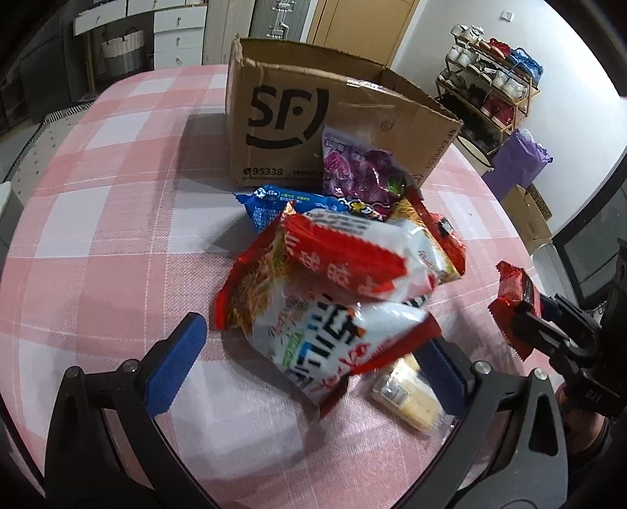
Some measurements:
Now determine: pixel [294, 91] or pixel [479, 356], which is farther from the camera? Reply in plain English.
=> Between pixel [294, 91] and pixel [479, 356], the greater distance from the camera belongs to pixel [479, 356].
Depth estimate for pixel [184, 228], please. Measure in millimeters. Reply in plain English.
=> Pixel [184, 228] sits 183 millimetres from the camera.
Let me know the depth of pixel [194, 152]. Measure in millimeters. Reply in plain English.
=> Measured from the camera, pixel [194, 152] is 234 millimetres away.
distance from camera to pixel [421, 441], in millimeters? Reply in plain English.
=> The photo places pixel [421, 441] at a depth of 132 millimetres.
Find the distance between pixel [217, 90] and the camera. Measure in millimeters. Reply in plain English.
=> The distance from the camera to pixel [217, 90] comes out to 332 millimetres.
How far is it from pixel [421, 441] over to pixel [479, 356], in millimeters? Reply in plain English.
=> The distance separating pixel [421, 441] and pixel [479, 356] is roughly 109 millimetres.
